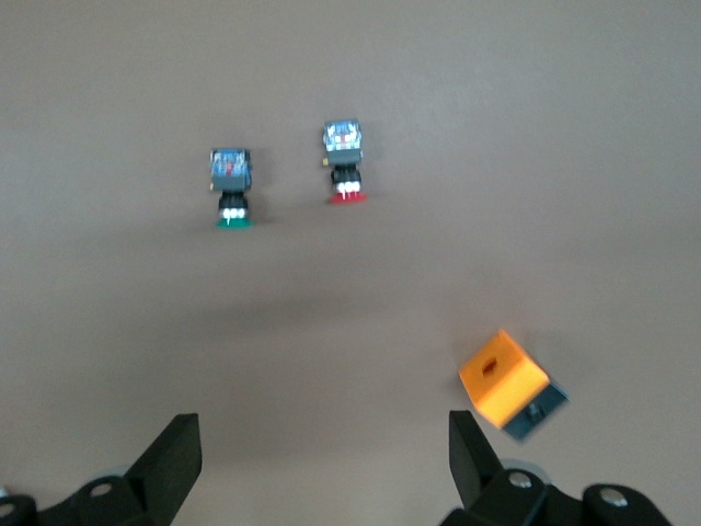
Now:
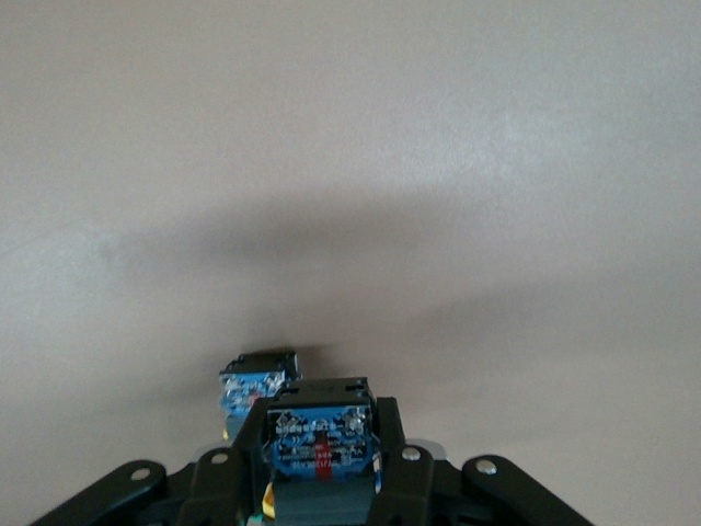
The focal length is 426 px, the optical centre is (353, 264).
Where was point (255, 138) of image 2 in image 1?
[240, 26]
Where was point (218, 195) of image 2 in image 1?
[218, 56]
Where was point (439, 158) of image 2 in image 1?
[335, 47]
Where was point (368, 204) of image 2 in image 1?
[298, 68]
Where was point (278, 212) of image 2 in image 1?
[250, 68]
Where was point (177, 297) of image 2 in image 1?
[191, 113]
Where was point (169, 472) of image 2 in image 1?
on the gripper
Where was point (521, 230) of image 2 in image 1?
[374, 89]
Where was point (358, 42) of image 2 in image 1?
out of view
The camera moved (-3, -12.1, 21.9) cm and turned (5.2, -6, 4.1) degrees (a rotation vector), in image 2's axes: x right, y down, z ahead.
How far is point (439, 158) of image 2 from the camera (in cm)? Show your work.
Same point in image 1: (335, 47)
Lens distortion: small
Corrected for the turn = (335, 47) rotated by (-5.2, 6, -4.1) degrees = (366, 94)
Shift in x = 366 - 439 = -73 px
Pixels from centre = 366 - 353 = 13 px
Depth = (focal length * move right - pixels from centre * move ahead) / shift = (426 * (-3) - 13 * 21.9) / (-73) = (-1278 - 284.7) / (-73) = -1562.7 / (-73) = 21.4 cm
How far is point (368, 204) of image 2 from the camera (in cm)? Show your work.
Same point in image 1: (298, 68)
Lens distortion: small
Corrected for the turn = (298, 68) rotated by (-5.2, 6, -4.1) degrees = (332, 117)
Shift in y = 117 - 204 = -87 px
Pixels from centre = 117 - 264 = -147 px
Depth = (focal length * move down - pixels from centre * move ahead) / shift = (426 * (-12.1) - (-147) * 21.9) / (-87) = (-5154.6 - (-3219.3)) / (-87) = -1935.3 / (-87) = 22.2 cm
